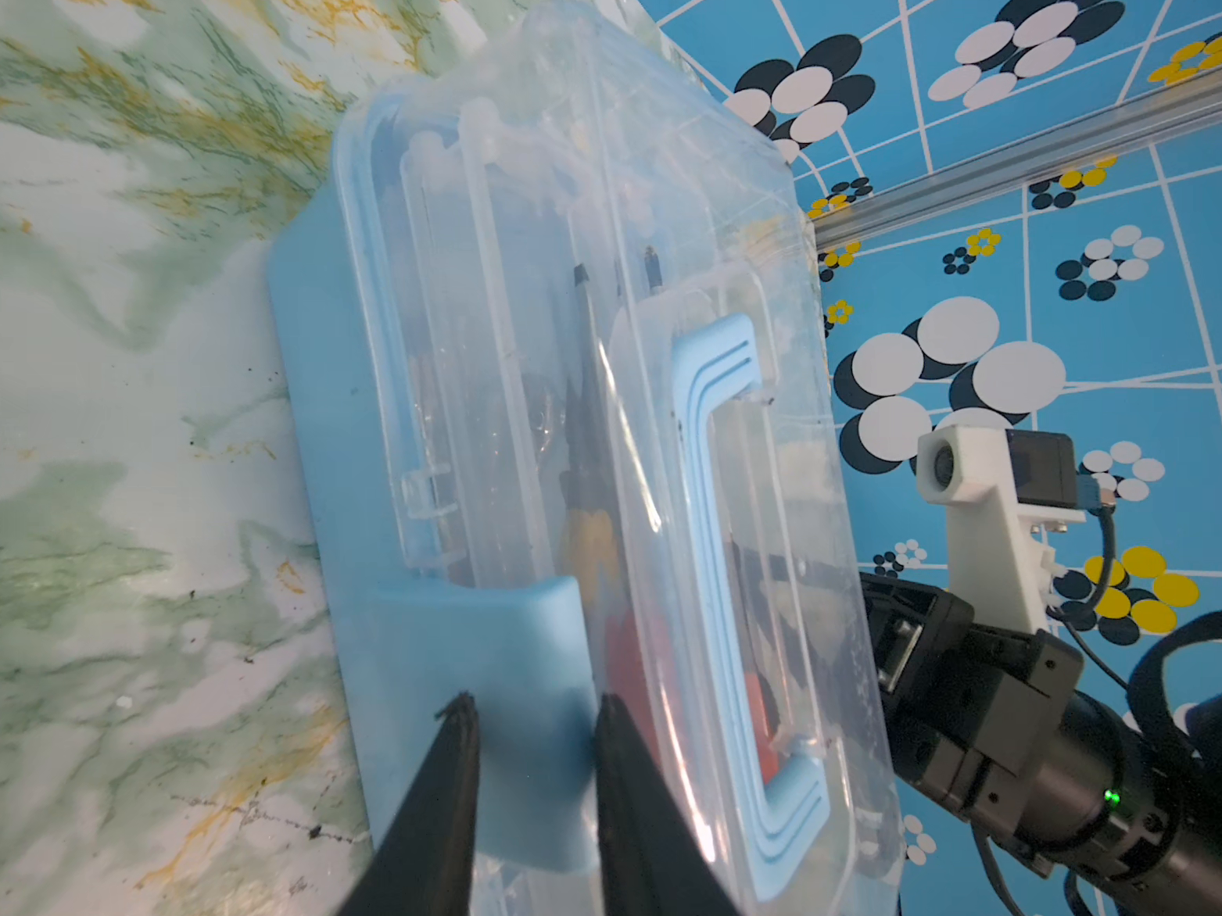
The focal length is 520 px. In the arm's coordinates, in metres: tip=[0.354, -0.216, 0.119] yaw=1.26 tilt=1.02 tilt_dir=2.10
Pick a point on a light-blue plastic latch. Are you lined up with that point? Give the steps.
Light-blue plastic latch: pixel (718, 372)
Going straight down, the gripper lands at: (530, 725)
Gap right in the picture ≈ 0.042 m
Gap up in the picture ≈ 0.067 m
Picture right, in the arm's axes = (cos(yaw), sin(yaw)) = (cos(1.26), sin(1.26)) = (0.306, 0.952)
Picture up, in the arm's axes = (-sin(yaw), cos(yaw)) = (-0.952, 0.306)
Move = gap right · picture right + gap up · picture up = 0.042 · (0.306, 0.952) + 0.067 · (-0.952, 0.306) = (-0.051, 0.060) m
Target = tip + move = (0.354, -0.216) + (-0.051, 0.060) = (0.303, -0.156) m
Length of the move = √((-0.051)² + 0.060²) = 0.079 m
Lined up (within 0.02 m)? 0.079 ≥ 0.02, so no
